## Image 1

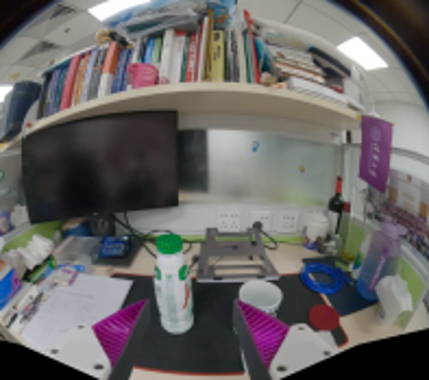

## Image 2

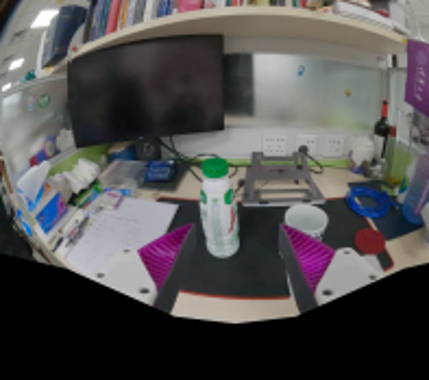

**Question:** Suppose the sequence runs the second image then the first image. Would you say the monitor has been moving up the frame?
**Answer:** No.

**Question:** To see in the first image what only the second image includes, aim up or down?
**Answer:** Down.

